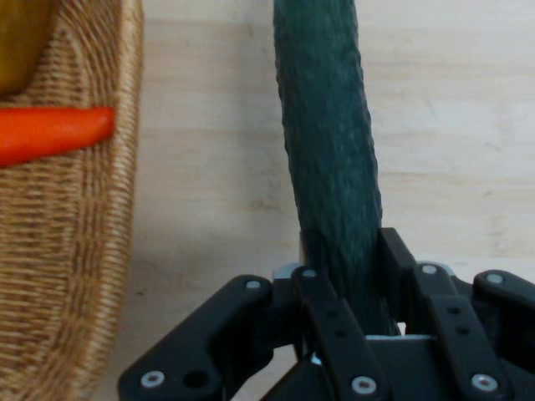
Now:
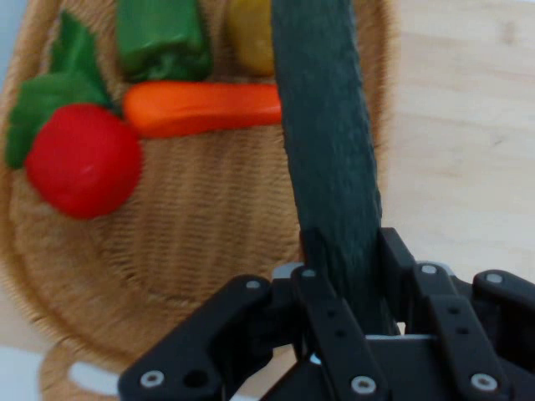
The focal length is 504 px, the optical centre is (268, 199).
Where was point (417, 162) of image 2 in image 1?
[219, 195]
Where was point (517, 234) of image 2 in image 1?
hidden
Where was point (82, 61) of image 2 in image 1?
out of view
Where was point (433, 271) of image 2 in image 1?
on the gripper
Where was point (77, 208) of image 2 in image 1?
out of view
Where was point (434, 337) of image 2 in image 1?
on the gripper
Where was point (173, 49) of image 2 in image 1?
out of view
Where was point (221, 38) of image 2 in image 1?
out of view
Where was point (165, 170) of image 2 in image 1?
out of view
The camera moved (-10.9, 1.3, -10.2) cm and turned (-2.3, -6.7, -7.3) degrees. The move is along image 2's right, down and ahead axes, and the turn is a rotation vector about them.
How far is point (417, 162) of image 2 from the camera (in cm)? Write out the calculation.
Same point in image 1: (219, 195)
Lens distortion: small
Without the rotation = (219, 195) rotated by (2.3, 6.7, 7.3) degrees = (280, 172)
Shift in x = 280 - 417 = -137 px
Pixels from centre = 280 - 268 = 12 px
Depth = (focal length * move right - pixels from centre * move ahead) / shift = (504 * (-10.9) - 12 * (-10.2)) / (-137) = (-5493.6 - (-122.4)) / (-137) = -5371.2 / (-137) = 39.2 cm
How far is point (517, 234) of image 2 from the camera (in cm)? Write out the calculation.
Same point in image 1: hidden, so can't triangulate
Depth by eye ~ 37.7 cm
